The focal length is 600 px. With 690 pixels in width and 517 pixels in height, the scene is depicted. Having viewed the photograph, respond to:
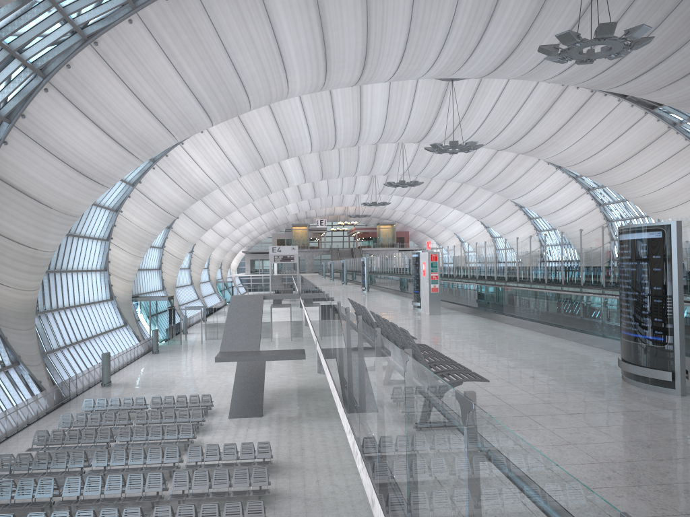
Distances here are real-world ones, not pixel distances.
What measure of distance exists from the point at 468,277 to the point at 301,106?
2403cm

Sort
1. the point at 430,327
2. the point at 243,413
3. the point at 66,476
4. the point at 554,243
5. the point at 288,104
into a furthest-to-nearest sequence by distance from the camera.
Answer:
the point at 288,104 > the point at 243,413 > the point at 66,476 > the point at 554,243 > the point at 430,327

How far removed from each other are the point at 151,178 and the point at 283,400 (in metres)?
21.5

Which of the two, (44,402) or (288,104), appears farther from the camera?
(288,104)

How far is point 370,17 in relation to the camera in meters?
25.9

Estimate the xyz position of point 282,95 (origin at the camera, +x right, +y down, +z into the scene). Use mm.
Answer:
(-3276, -8554, 31411)

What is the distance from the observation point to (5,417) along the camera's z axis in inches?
910

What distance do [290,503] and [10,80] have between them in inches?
706

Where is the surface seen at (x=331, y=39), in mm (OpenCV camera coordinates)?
(-589, -9824, 26764)

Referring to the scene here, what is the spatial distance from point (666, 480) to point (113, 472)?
56.9ft

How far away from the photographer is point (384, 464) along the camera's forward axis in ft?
11.5

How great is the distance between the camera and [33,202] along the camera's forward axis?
2652 centimetres

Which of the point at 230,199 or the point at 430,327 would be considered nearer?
the point at 430,327

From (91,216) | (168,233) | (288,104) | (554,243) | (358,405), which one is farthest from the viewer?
(168,233)

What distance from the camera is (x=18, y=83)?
2198 centimetres

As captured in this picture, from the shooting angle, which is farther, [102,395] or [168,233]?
[168,233]

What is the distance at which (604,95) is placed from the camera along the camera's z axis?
42810mm

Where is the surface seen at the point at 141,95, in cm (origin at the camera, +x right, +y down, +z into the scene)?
(-875, -699, 2566)

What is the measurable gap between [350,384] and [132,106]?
23.7 meters

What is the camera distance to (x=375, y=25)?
86.8 ft

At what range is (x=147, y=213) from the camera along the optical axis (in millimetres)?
44670

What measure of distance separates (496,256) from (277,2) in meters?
13.6

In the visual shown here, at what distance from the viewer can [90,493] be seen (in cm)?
1598
